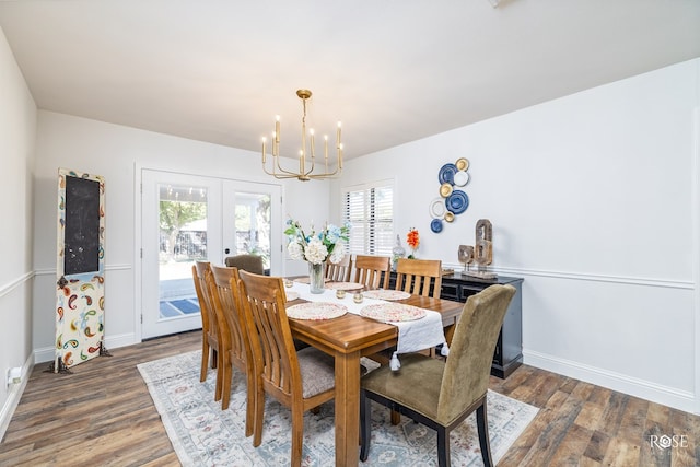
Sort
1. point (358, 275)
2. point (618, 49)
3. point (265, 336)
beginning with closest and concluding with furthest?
point (265, 336)
point (618, 49)
point (358, 275)

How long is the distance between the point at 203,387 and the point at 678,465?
3068 millimetres

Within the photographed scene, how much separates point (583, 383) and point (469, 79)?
2690 millimetres

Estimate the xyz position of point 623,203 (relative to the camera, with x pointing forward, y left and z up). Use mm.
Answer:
(2465, -2192, 236)

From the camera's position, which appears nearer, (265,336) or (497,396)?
(265,336)

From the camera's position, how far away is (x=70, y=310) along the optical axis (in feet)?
9.54

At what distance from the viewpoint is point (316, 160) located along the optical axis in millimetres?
5031

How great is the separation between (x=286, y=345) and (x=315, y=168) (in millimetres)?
4133

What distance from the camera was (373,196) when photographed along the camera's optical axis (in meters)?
4.59

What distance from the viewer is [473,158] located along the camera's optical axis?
3395mm

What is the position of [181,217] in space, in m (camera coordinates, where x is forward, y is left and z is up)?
(3.83, 2.10, 0.20)

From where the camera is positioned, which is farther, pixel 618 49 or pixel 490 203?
pixel 490 203

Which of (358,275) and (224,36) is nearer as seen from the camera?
(224,36)

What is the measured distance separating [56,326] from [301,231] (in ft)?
8.12

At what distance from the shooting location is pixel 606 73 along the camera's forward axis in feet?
7.73

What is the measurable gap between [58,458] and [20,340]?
1377 mm

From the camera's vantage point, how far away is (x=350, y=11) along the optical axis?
169cm

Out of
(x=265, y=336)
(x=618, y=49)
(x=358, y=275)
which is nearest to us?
(x=265, y=336)

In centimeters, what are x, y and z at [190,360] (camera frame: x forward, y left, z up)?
(301, 155, -124)

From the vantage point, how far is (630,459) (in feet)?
5.63

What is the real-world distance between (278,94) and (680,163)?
3.11 metres

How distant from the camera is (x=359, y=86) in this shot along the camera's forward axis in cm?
252

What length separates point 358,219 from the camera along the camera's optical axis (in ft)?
15.8
